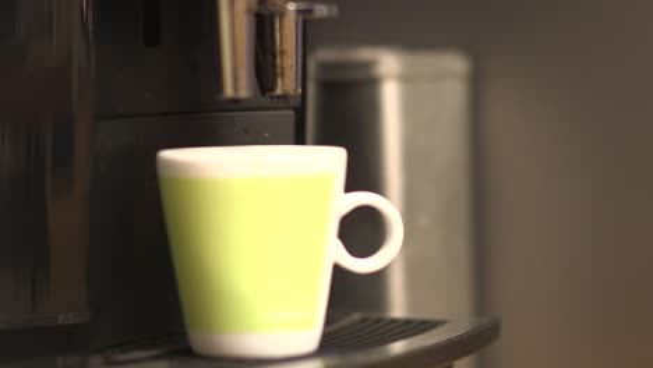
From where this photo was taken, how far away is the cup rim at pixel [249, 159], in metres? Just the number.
0.764
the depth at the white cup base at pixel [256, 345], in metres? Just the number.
0.773
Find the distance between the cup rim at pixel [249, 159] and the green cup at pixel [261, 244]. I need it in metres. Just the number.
0.034
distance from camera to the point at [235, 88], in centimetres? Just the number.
77.2
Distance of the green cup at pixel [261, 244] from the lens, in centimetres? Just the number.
76.7
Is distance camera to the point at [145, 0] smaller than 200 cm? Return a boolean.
true
